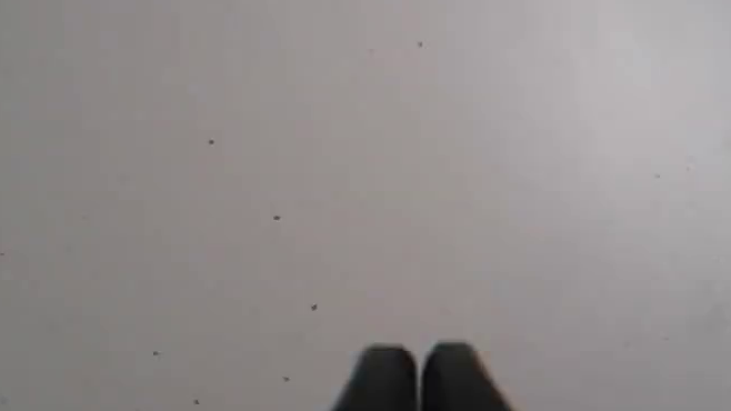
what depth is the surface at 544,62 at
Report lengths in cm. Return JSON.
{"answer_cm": 24.4}
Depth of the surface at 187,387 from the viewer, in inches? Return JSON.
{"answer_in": 9.1}
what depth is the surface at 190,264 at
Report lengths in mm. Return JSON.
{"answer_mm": 234}
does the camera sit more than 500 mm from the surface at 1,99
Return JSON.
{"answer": false}
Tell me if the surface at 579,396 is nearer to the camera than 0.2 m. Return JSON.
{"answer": false}
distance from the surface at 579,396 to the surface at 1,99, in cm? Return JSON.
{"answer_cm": 15.1}
